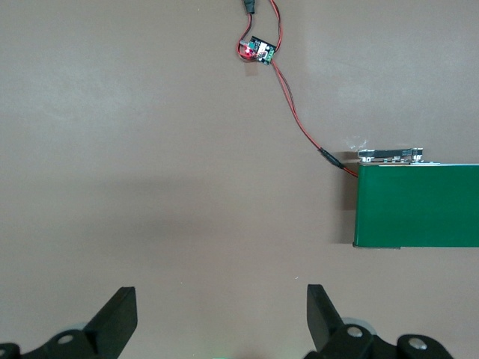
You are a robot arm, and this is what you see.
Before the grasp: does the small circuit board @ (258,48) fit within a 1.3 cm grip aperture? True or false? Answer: false
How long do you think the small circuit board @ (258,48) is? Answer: Maybe 5.3 cm.
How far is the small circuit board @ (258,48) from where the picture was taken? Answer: It's 52.5 cm away.
